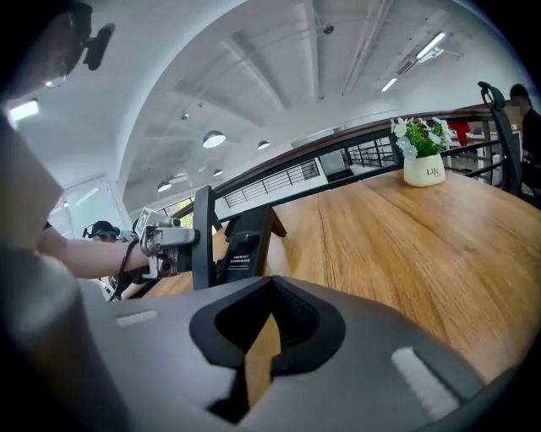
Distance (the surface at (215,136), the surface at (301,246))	119.5 inches
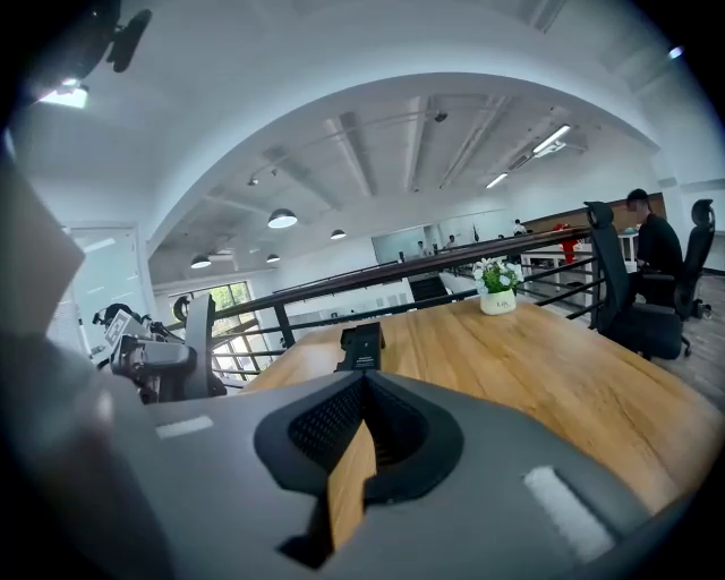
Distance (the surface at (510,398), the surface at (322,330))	31.1 inches
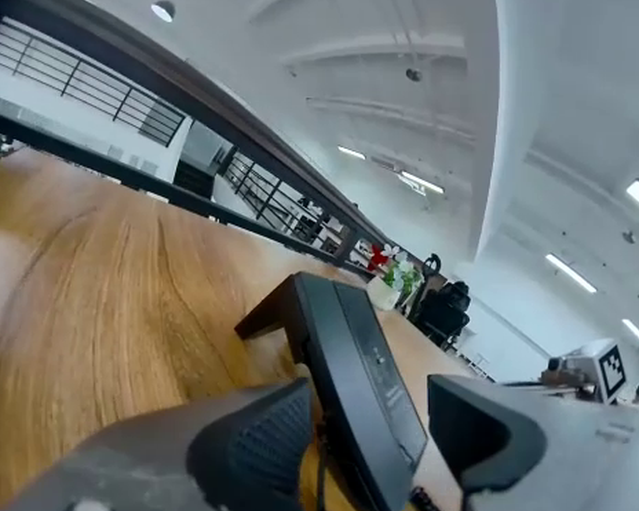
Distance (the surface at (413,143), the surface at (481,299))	157.6 inches
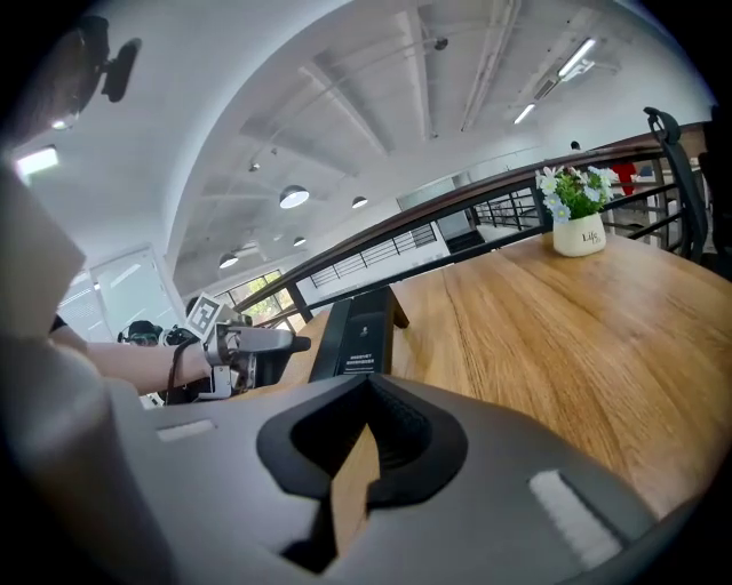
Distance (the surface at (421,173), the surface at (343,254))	252.2 inches
